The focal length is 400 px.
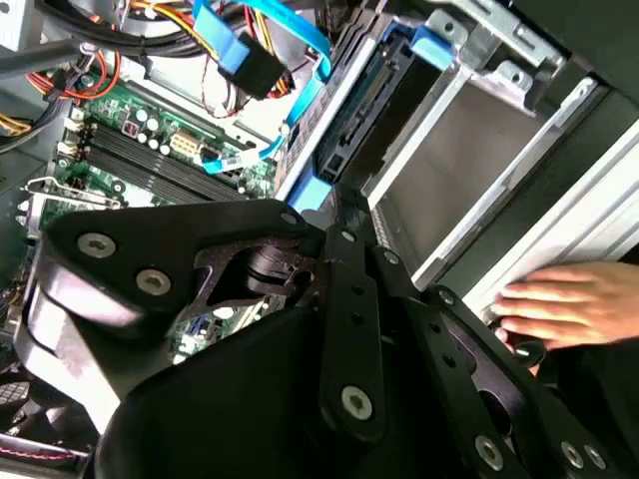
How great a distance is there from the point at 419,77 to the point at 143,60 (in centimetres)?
22.1

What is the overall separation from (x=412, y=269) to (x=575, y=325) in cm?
24.5

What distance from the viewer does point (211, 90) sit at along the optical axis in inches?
11.80

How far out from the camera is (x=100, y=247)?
0.072 m

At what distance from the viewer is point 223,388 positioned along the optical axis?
0.065 metres

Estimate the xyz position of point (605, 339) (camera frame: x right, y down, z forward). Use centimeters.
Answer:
(28.6, 10.2, 38.9)

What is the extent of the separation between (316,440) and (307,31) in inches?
7.27

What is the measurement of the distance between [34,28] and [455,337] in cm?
25.7

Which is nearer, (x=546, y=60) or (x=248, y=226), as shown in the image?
(x=248, y=226)

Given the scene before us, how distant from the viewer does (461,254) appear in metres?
0.187

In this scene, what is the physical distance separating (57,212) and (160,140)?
122 millimetres

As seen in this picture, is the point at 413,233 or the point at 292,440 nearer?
the point at 292,440

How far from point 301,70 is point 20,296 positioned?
13.32 inches

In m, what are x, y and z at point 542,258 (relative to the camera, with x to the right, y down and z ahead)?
(0.233, 0.022, 0.407)

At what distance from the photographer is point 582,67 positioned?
148mm

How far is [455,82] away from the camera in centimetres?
16.4

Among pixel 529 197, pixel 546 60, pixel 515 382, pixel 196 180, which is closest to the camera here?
pixel 515 382

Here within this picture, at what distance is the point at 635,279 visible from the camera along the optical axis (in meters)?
0.380

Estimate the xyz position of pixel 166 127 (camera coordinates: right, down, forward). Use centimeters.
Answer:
(-11.7, -8.5, 30.2)

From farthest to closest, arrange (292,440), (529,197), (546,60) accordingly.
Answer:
(529,197)
(546,60)
(292,440)

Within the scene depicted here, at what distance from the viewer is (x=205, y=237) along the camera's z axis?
90mm

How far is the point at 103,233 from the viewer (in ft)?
0.247

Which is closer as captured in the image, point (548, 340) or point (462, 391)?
point (462, 391)
